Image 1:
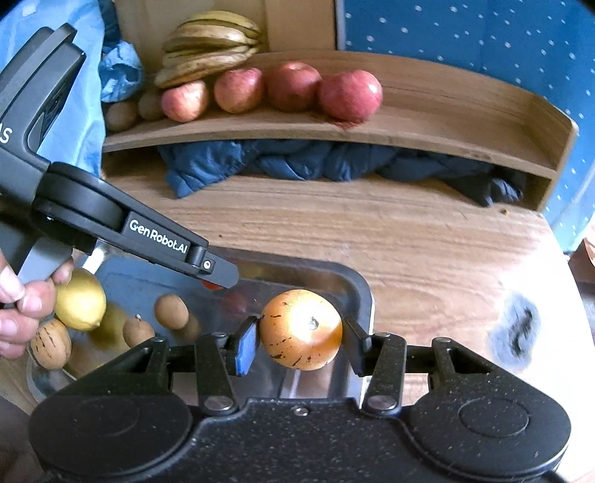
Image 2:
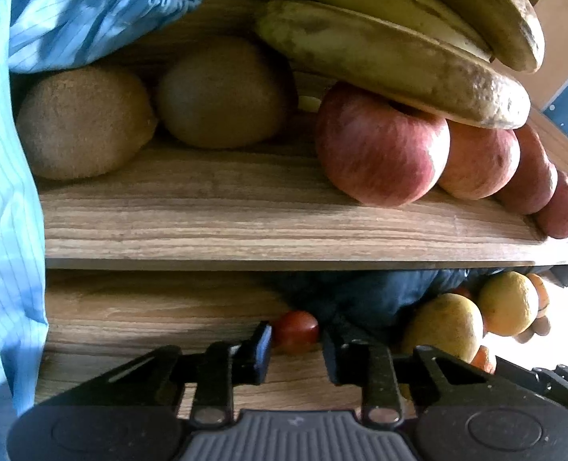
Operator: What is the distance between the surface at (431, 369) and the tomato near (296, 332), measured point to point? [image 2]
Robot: 8.6 centimeters
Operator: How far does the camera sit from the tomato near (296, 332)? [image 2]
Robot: 15.0 centimeters
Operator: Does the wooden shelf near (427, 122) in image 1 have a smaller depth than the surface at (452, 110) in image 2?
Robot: No
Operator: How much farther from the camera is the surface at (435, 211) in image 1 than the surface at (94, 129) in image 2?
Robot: 18.2 centimeters
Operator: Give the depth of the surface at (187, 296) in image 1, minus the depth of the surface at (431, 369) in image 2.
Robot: 14.8 centimeters
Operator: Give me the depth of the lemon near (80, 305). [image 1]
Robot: 17.6 centimeters
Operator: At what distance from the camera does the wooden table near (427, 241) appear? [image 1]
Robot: 24.8 centimeters
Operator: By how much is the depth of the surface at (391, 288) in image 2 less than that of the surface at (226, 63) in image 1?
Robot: 11.2 centimeters
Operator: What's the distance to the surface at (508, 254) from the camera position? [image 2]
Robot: 16.1 centimeters
